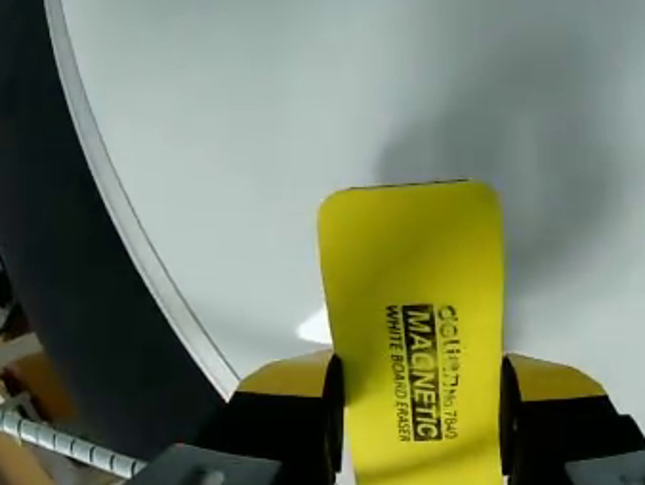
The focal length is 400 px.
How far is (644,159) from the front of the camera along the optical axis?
127 mm

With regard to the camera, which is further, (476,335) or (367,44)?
(367,44)

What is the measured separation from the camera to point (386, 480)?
10.4 centimetres

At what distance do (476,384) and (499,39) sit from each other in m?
0.132

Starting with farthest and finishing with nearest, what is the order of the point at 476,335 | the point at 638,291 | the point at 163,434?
the point at 163,434
the point at 638,291
the point at 476,335

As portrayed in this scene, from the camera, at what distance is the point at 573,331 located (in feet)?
0.482

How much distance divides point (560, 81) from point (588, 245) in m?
0.071

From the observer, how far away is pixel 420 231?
0.091 metres

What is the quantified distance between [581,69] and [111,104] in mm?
236

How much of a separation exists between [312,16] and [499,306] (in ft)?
0.465

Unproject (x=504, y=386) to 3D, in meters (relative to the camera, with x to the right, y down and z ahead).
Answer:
(0.043, 0.038, 0.089)

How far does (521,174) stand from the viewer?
0.143 metres

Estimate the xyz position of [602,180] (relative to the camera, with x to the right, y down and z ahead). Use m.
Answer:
(0.113, -0.023, 0.134)

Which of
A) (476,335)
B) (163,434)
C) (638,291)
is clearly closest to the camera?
(476,335)

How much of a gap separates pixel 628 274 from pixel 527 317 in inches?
1.97

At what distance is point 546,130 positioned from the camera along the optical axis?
0.138m

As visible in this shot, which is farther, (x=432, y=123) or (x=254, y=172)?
(x=254, y=172)

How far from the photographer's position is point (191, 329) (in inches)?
7.76

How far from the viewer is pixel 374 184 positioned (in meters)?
0.160

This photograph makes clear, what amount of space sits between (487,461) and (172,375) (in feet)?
0.560

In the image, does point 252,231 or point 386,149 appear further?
point 252,231

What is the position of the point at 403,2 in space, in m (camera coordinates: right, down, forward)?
(0.030, -0.100, 0.145)

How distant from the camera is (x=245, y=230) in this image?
7.07 inches
